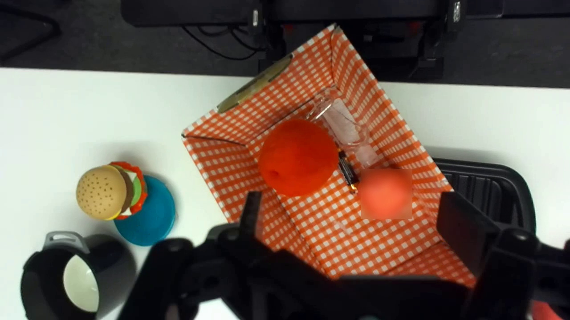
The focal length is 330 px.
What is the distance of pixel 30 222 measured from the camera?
0.508 metres

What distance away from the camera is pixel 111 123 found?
0.474 meters

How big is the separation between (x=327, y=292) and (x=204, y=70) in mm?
1327

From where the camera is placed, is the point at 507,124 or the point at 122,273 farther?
the point at 122,273

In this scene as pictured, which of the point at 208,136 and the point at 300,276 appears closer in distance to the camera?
the point at 300,276

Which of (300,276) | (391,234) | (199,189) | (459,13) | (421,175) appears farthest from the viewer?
(199,189)

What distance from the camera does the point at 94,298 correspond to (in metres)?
0.476

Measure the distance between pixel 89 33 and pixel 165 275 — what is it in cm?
166.8

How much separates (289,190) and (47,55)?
1647 mm

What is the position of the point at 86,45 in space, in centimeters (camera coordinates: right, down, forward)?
(-87.2, -50.7, 142.7)

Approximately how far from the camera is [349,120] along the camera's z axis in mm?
354

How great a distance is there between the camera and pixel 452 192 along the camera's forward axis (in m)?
0.149

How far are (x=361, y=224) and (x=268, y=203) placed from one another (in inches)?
4.24

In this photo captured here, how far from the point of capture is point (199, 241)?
1.496 feet

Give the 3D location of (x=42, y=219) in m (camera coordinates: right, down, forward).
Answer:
(-0.374, 0.091, 0.504)

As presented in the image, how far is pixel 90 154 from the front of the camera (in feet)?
1.585

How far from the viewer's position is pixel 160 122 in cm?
45.9

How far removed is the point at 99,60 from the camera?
141.8cm

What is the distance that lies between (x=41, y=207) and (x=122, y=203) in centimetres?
18.6

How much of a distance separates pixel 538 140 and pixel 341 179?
22.0 centimetres

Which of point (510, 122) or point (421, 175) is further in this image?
point (510, 122)

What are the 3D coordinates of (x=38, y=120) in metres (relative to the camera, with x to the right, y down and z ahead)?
(-0.376, -0.062, 0.497)

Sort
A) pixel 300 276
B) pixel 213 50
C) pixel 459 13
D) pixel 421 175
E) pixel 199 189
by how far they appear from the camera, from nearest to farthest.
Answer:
pixel 300 276 < pixel 421 175 < pixel 459 13 < pixel 199 189 < pixel 213 50
